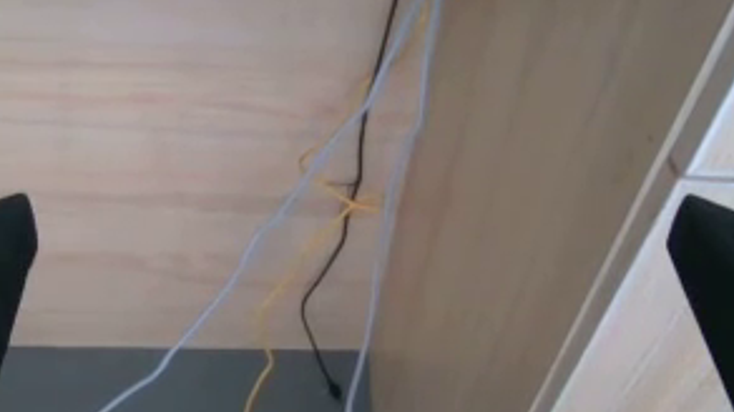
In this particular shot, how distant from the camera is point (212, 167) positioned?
1.050m

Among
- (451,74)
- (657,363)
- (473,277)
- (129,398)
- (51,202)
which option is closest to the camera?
(657,363)

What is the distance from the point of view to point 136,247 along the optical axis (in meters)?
1.135

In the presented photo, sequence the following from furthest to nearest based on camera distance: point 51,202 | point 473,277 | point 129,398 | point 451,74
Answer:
1. point 129,398
2. point 51,202
3. point 451,74
4. point 473,277

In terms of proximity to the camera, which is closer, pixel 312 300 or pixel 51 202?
pixel 51 202

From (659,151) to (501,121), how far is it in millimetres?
263

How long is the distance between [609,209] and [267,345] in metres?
0.880

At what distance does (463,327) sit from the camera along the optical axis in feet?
2.576

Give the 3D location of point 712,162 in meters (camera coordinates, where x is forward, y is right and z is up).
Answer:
(0.404, 0.156, 0.019)

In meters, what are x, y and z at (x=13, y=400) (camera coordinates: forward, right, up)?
(1.197, -0.519, -0.287)

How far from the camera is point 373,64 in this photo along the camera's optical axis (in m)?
0.961

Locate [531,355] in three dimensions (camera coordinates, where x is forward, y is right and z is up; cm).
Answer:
(60.7, 11.4, -10.7)

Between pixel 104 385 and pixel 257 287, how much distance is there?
0.278 m

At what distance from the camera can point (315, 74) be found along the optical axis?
967mm

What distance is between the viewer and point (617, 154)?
1.609 feet

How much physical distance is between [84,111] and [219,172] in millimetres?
178

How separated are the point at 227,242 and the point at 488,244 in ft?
1.694

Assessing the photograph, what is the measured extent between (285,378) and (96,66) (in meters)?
0.556

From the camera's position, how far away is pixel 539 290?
23.68 inches

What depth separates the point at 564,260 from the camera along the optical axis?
21.90 inches

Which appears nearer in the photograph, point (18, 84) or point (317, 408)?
point (18, 84)

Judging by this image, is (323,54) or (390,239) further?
(390,239)

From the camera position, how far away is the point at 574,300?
0.538 metres
